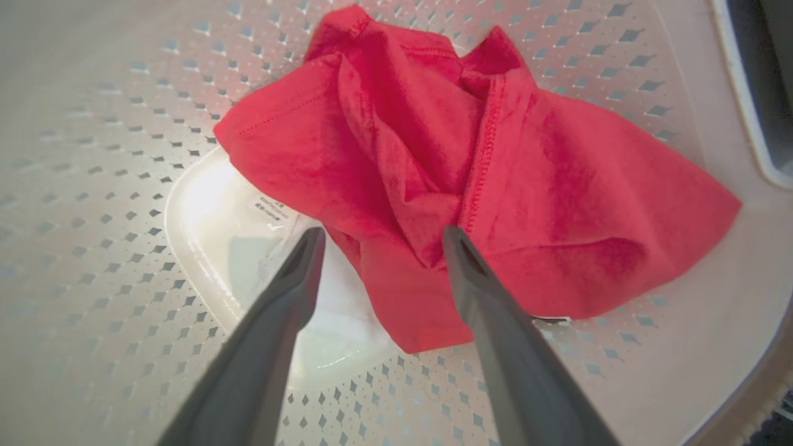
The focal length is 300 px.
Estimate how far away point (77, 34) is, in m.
0.09
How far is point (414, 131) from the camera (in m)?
0.13
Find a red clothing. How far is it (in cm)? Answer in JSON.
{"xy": [434, 155], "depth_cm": 12.9}
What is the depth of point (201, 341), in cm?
17.7
